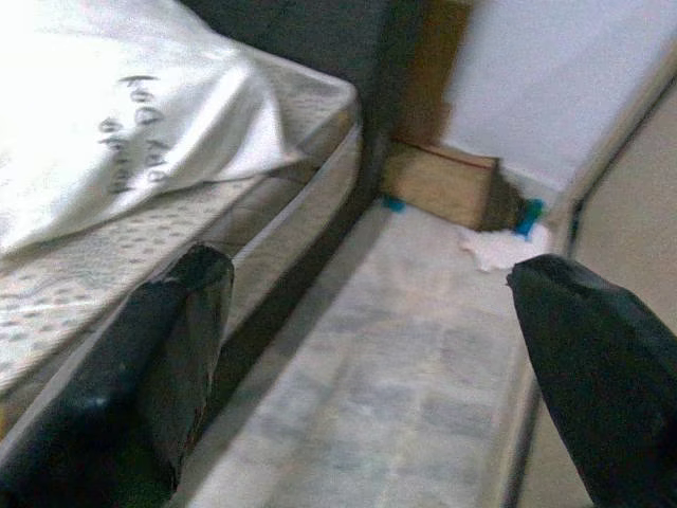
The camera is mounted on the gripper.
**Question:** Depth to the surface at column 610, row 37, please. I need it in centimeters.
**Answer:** I'd say 86.3 centimeters.

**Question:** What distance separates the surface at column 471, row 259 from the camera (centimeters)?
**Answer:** Its depth is about 102.6 centimeters.

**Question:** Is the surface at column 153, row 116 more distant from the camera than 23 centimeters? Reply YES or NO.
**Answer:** YES

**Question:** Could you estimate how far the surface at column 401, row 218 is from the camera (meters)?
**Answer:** Its depth is about 1.094 meters.

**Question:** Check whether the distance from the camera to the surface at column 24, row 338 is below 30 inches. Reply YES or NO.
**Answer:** YES

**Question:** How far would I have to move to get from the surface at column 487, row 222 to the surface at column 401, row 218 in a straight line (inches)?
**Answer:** About 8.3 inches apart.

